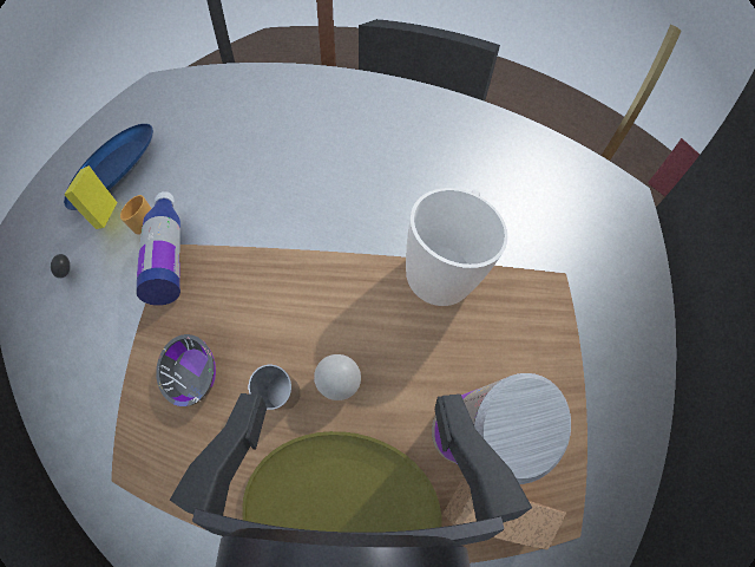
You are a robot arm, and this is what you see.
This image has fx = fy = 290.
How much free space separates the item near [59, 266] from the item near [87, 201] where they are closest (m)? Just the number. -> 0.075
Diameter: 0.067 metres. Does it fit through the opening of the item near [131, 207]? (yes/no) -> No.
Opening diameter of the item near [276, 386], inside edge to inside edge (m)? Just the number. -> 0.035
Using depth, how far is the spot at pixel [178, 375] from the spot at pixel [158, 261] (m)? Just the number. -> 0.125
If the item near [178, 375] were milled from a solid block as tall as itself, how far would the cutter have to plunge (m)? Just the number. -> 0.017
